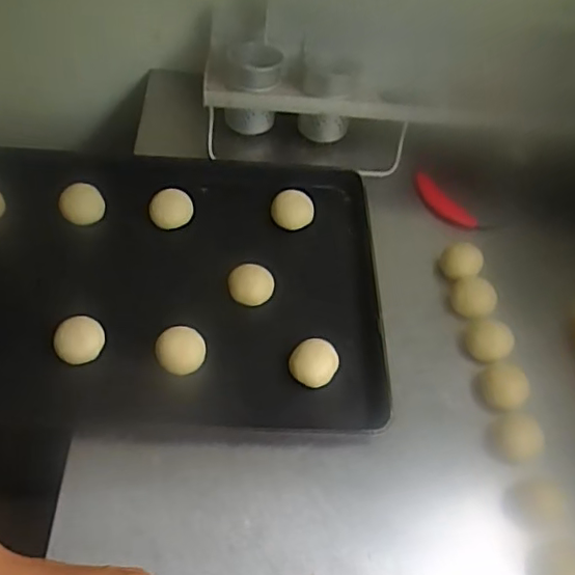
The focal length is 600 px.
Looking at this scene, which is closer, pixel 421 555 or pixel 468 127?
pixel 421 555

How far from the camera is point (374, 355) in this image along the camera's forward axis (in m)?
0.730

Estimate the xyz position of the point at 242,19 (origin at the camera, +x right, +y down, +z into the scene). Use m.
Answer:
(-0.070, -0.386, 0.920)

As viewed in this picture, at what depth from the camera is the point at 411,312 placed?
0.811m

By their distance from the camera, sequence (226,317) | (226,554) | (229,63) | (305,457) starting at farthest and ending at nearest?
(229,63) > (226,317) > (305,457) > (226,554)

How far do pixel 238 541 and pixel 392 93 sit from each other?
62.2 cm

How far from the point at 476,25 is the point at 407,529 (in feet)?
2.202

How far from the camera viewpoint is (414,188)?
0.933m

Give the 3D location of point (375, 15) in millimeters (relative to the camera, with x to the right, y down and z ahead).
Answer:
(111, -355, 854)

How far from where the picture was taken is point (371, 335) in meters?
0.749

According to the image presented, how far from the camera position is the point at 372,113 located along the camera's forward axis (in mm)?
894

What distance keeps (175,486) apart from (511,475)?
1.254ft

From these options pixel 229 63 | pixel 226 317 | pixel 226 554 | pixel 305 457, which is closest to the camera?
pixel 226 554

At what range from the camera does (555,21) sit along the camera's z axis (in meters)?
0.882

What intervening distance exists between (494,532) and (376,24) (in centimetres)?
65.5

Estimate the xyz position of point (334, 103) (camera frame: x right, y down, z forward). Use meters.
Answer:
(0.063, -0.255, 0.889)

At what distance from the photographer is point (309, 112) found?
0.896 m

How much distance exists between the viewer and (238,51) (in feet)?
2.884

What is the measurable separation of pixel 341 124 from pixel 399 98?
0.283 ft

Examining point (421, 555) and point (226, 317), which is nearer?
point (421, 555)

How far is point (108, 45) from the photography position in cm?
100.5

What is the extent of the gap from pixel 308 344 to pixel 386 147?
35.1cm

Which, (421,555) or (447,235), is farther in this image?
(447,235)
